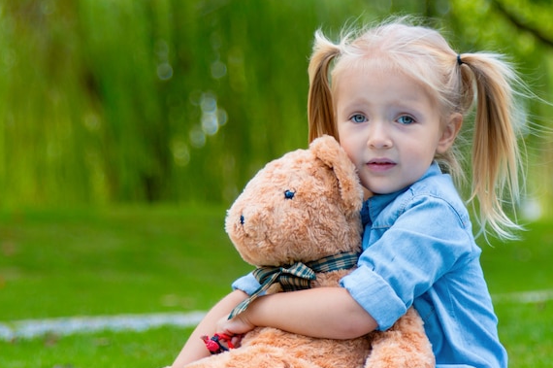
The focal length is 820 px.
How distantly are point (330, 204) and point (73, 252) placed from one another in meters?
9.80

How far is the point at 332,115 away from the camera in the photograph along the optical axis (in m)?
2.89

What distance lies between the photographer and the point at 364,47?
2539mm

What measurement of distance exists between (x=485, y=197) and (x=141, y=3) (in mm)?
9824

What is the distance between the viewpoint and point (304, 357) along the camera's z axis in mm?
2245

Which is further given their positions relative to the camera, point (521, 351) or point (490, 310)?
point (521, 351)

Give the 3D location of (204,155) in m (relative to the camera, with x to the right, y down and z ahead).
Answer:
(-1.17, -0.45, 13.28)

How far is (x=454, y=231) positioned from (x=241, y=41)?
1047 centimetres

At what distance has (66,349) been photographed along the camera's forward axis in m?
6.13

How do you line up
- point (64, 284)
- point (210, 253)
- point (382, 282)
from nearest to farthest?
point (382, 282), point (64, 284), point (210, 253)

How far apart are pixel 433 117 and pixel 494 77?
0.28 m

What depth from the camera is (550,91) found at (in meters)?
14.6

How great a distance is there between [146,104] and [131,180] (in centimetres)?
134

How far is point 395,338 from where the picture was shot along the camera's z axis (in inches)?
87.2

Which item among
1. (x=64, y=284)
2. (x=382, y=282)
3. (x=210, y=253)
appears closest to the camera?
(x=382, y=282)

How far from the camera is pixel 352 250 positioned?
244cm

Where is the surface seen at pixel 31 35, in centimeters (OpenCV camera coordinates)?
(-355, -215, 1194)

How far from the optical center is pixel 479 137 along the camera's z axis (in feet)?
8.86

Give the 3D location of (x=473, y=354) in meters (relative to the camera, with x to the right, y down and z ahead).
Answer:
(0.56, 0.49, 2.34)

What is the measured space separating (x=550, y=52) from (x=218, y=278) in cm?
860

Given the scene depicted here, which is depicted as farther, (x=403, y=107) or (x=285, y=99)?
(x=285, y=99)

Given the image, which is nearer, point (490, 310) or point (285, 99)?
point (490, 310)

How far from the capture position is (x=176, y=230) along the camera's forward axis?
41.6ft
